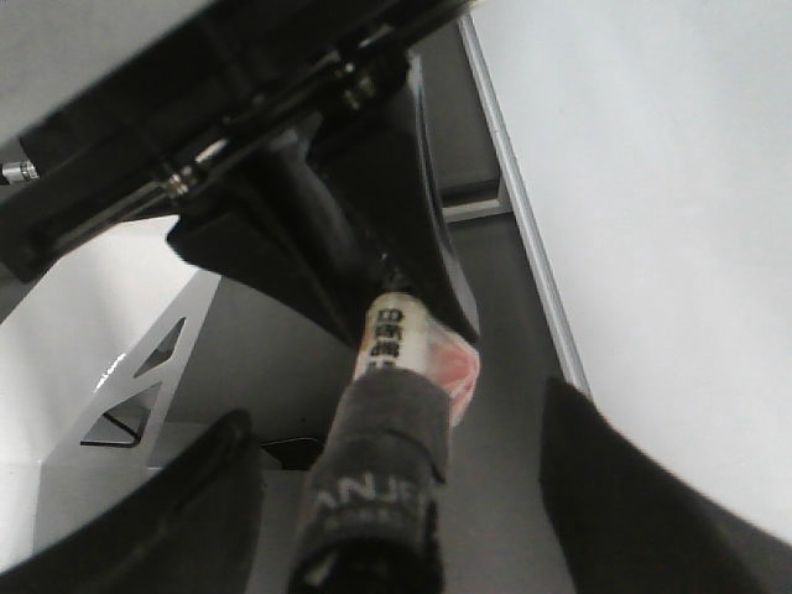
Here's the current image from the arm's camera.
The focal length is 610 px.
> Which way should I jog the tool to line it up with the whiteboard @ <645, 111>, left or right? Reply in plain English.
Right, no doubt.
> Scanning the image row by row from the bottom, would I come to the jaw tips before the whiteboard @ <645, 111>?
Yes.
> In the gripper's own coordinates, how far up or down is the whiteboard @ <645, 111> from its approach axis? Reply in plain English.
3.6 centimeters up relative to the gripper axis.
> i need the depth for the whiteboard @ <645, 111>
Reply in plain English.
Roughly 39.0 centimeters from the viewpoint.
